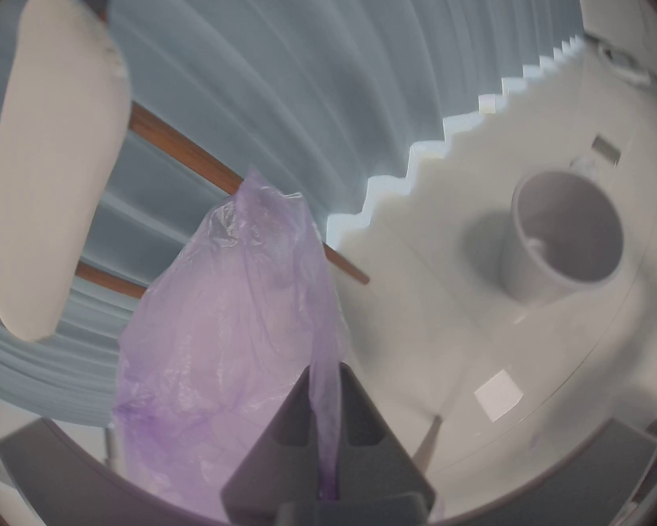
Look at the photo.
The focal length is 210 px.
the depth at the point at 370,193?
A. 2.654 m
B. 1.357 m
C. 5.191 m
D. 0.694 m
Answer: D. 0.694 m
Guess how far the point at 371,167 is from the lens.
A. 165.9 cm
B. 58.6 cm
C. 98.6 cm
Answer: B. 58.6 cm
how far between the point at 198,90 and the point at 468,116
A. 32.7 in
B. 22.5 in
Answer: A. 32.7 in
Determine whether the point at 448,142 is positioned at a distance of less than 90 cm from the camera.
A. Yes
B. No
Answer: A. Yes
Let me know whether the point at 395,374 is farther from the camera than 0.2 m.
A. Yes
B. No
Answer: A. Yes
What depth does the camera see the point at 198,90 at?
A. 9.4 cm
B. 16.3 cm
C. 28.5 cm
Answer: C. 28.5 cm
